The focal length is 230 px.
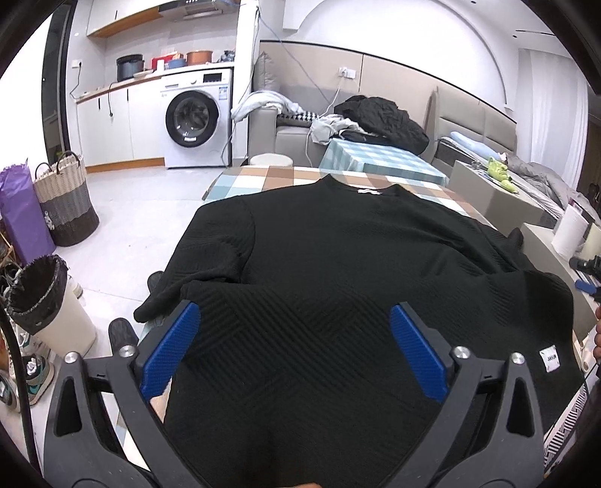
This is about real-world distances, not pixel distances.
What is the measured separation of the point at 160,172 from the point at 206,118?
0.739 meters

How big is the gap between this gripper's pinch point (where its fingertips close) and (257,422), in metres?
0.133

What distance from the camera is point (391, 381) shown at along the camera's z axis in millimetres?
193

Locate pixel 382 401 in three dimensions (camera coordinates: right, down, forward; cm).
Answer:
(8.9, 16.7, 17.5)

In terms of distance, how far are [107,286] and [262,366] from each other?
1.124 meters

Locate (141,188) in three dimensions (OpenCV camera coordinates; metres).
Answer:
(-1.380, -0.430, 1.723)

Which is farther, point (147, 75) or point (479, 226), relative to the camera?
point (147, 75)

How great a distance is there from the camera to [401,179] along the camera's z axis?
75.5 centimetres

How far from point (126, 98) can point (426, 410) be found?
3.005 metres

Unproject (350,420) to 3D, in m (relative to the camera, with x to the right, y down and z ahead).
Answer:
(0.053, 0.174, 0.160)

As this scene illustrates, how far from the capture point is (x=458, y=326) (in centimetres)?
23.4

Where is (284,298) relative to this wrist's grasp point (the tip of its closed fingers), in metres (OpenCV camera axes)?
(-0.010, 0.031, 0.104)

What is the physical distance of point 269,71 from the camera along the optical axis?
1.812m

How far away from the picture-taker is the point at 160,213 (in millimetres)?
1418

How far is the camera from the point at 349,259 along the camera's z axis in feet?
1.240

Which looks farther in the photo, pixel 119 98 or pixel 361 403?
pixel 119 98

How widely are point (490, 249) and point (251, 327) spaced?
0.536 metres

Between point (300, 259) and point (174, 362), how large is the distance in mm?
298

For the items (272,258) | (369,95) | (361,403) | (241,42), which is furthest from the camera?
(369,95)

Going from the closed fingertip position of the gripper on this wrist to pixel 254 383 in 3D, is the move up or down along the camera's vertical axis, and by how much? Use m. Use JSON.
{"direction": "down", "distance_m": 0.103}

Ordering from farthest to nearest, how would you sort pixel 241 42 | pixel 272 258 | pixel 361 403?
1. pixel 241 42
2. pixel 272 258
3. pixel 361 403

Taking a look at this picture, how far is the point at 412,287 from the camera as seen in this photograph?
0.876 ft

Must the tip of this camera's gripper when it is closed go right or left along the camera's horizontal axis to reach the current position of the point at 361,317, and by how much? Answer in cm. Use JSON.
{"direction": "right", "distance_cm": 7.5}

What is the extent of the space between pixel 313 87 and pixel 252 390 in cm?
275.9

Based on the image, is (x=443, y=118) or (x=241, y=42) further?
(x=443, y=118)

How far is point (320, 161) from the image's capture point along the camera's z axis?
180.1 centimetres

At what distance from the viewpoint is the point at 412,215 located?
48.0 centimetres
